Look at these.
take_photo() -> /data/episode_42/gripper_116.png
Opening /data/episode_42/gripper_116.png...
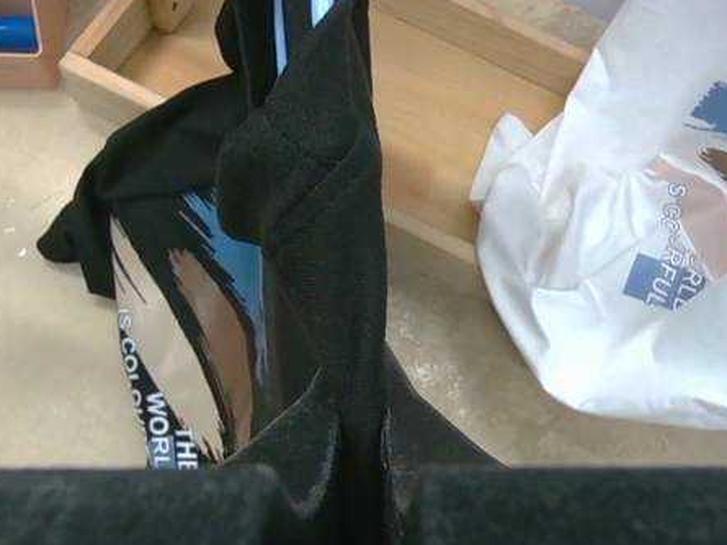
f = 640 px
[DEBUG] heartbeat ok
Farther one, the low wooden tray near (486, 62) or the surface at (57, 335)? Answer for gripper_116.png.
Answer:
low wooden tray near (486, 62)
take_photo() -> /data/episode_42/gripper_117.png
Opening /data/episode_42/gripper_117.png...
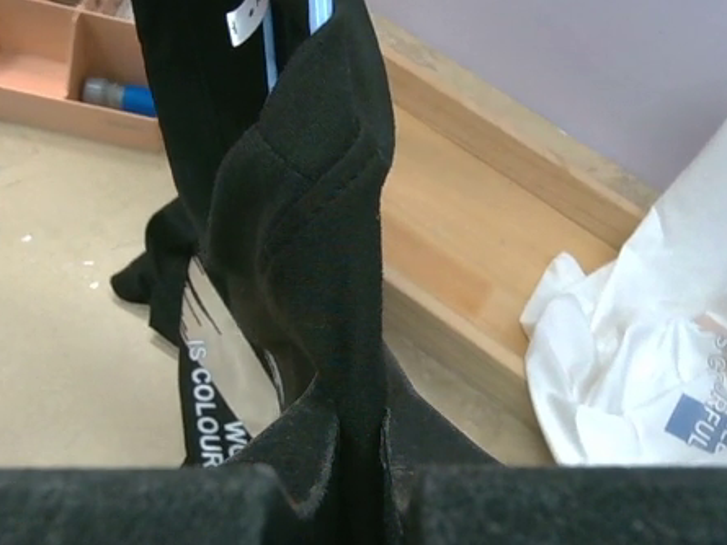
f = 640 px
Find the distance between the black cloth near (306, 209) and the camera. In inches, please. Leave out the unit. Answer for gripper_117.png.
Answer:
4.1
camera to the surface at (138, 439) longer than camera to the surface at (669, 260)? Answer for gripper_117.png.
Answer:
No
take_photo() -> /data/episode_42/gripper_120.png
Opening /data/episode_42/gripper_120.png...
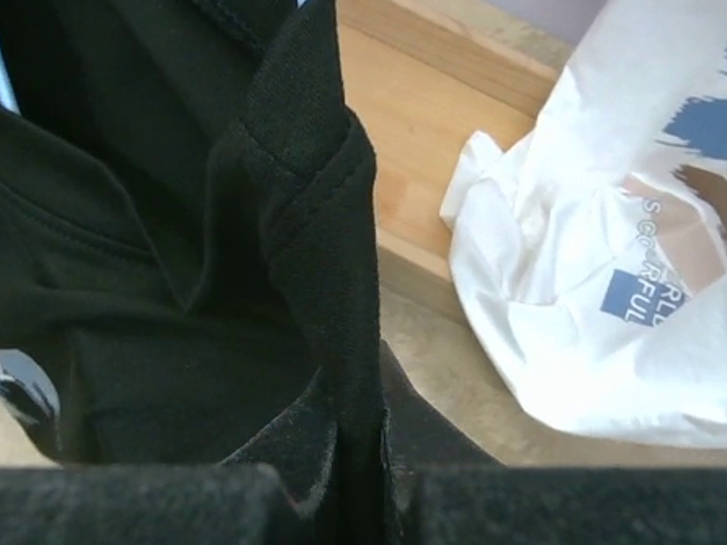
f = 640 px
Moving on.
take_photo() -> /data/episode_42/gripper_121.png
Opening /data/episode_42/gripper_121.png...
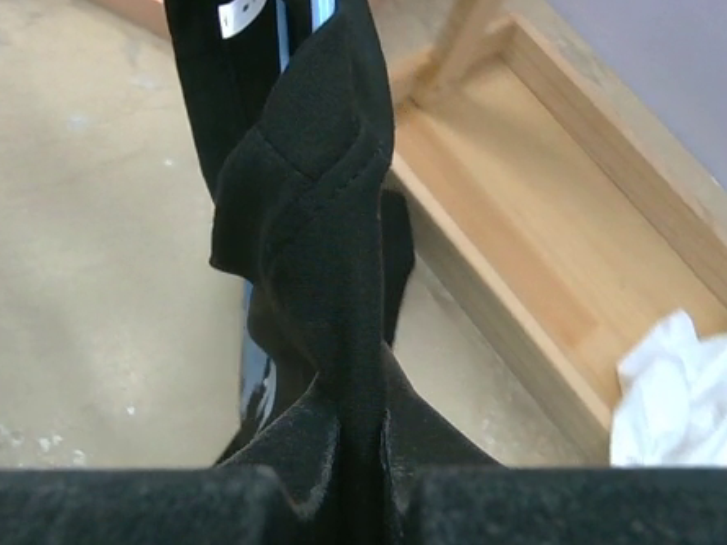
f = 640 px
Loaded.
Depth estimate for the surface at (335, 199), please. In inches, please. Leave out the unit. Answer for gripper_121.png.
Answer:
4.4
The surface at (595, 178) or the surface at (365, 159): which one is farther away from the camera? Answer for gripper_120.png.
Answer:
surface at (595, 178)
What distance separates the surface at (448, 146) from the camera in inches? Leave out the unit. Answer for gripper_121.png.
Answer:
24.0
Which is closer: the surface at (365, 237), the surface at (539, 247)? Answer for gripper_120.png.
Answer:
surface at (365, 237)
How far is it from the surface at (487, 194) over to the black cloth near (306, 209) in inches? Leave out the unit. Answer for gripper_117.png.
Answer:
21.8
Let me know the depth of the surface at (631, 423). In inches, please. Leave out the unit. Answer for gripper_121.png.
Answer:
18.4
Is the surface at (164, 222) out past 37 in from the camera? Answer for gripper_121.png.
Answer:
No
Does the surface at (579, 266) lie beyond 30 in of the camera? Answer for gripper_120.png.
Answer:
No
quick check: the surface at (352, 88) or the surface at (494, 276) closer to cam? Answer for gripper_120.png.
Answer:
surface at (494, 276)
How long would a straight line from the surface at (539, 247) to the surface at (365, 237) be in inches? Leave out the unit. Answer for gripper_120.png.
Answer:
14.9
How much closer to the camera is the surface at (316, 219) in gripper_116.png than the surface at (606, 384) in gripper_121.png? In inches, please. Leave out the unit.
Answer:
17.0
